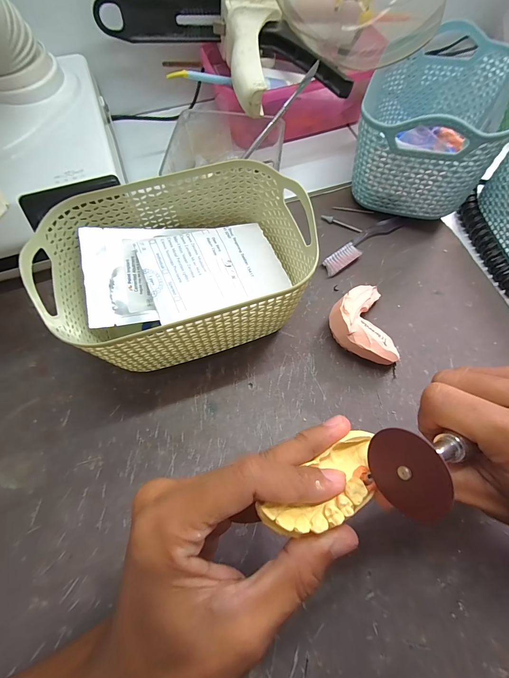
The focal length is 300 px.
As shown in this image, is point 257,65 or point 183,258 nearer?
point 183,258

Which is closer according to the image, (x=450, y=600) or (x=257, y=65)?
(x=450, y=600)

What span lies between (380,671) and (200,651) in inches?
5.48

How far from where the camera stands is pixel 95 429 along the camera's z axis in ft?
0.730

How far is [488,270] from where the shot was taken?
0.283 metres

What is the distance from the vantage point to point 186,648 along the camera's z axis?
0.110 m

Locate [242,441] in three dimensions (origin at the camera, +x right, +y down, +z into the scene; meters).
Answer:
(-0.009, 0.077, 0.222)

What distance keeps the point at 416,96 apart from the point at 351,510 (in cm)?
42.0

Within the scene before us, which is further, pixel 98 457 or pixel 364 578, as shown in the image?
pixel 98 457

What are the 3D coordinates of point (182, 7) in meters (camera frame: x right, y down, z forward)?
(-0.068, -0.314, 0.282)

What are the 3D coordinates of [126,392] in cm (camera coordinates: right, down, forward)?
(-10.1, 4.2, 23.4)

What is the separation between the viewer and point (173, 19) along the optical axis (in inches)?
11.30

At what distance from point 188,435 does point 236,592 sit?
11.5 centimetres

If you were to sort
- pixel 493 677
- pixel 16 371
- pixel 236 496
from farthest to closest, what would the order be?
pixel 16 371 > pixel 493 677 > pixel 236 496

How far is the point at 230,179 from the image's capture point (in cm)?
22.7

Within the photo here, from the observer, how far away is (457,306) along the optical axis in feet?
0.882

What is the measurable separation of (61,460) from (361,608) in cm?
22.4

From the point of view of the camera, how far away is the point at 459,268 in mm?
284

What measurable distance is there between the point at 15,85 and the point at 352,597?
45.5 cm

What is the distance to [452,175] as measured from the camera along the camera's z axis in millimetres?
240

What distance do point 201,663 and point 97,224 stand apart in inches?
9.96

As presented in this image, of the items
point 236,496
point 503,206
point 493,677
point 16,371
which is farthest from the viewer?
point 503,206

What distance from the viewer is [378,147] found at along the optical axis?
0.243 m
